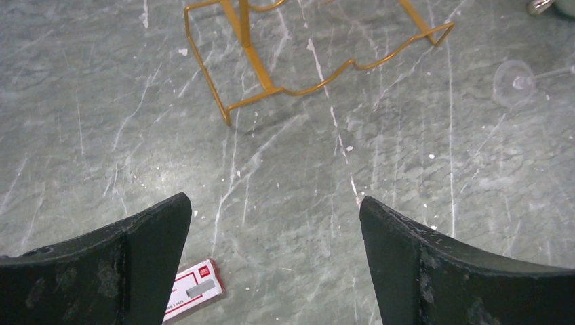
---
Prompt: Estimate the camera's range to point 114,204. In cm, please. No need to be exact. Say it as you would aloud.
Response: thirty-three centimetres

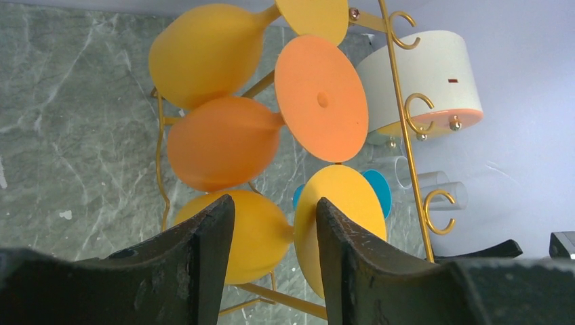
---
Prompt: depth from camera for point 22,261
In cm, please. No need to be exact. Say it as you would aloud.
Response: three centimetres

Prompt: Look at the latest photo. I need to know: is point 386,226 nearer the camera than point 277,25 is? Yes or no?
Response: no

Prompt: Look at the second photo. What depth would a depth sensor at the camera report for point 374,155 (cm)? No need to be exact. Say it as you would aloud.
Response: seventy-five centimetres

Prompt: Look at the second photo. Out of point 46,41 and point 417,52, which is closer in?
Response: point 46,41

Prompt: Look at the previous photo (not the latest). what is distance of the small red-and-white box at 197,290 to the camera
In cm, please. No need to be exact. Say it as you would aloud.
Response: thirty centimetres

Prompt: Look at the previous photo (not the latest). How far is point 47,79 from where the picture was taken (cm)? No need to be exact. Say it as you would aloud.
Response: thirty-six centimetres

